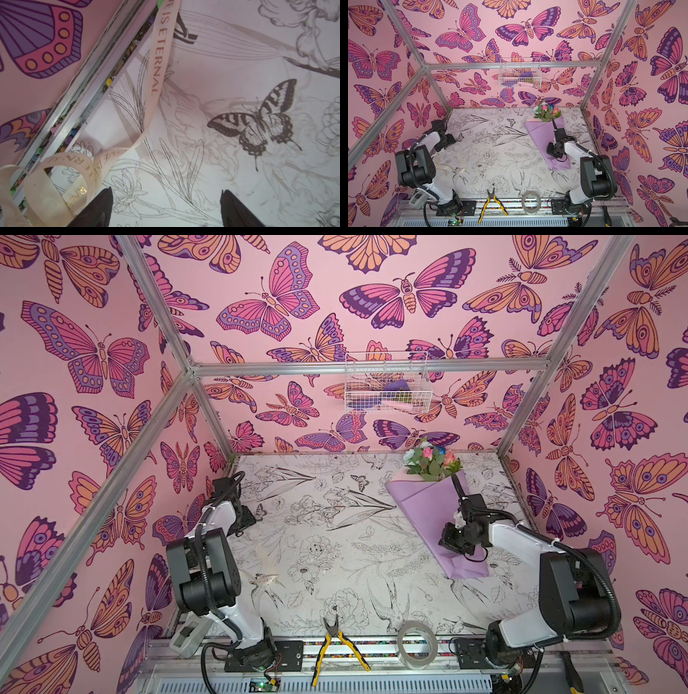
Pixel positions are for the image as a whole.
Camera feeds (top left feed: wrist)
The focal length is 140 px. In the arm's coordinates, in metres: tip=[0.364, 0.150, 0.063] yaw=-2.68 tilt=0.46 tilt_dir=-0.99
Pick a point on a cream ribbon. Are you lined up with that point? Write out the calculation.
Cream ribbon: pixel (159, 58)
Where the gripper would land: (167, 168)
Offset right in the image ≈ -0.007 m
Offset up in the image ≈ 0.104 m
Image right, in the arm's axes = (cos(yaw), sin(yaw)) = (cos(-2.68), sin(-2.68)) = (-0.895, -0.445)
Image up, in the arm's axes = (-sin(yaw), cos(yaw)) = (0.445, -0.895)
Move = offset right · image right + offset up · image up = -0.007 · (-0.895, -0.445) + 0.104 · (0.445, -0.895) = (0.053, -0.090) m
New position = tip + move = (0.364, 0.150) + (0.053, -0.090) = (0.417, 0.060) m
Length of the move = √(0.053² + (-0.090)²) = 0.104 m
Lined up (within 0.02 m)? 0.104 ≥ 0.02, so no
